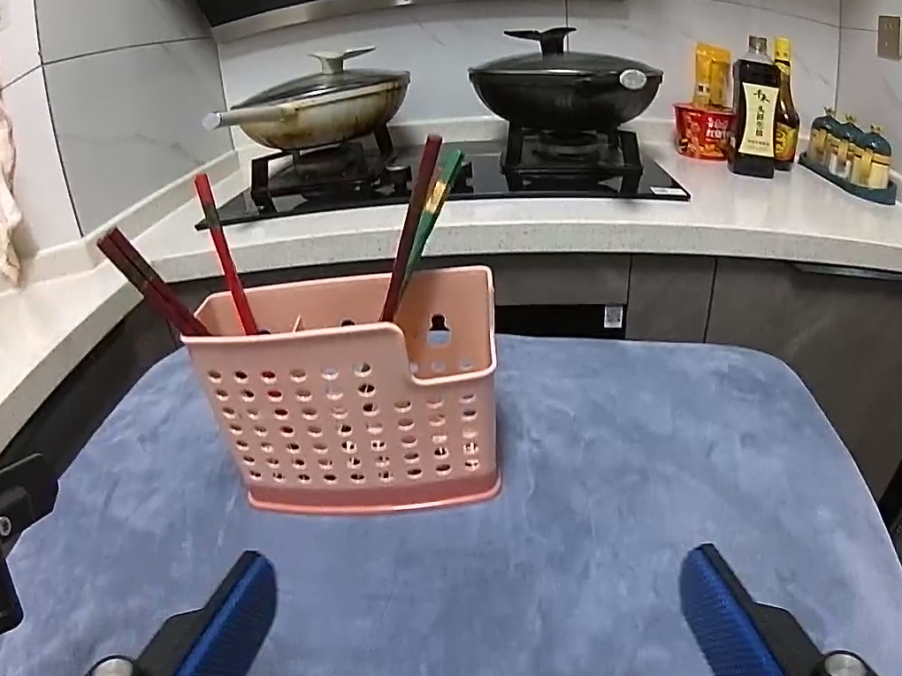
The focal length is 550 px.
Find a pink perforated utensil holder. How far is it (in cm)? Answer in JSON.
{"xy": [347, 412], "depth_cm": 31.5}
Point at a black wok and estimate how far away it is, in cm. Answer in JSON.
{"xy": [558, 89], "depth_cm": 69.0}
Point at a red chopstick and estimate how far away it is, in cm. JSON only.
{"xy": [200, 181], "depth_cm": 29.0}
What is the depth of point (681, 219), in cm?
64.1
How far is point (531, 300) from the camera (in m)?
0.718
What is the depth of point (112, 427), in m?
0.458
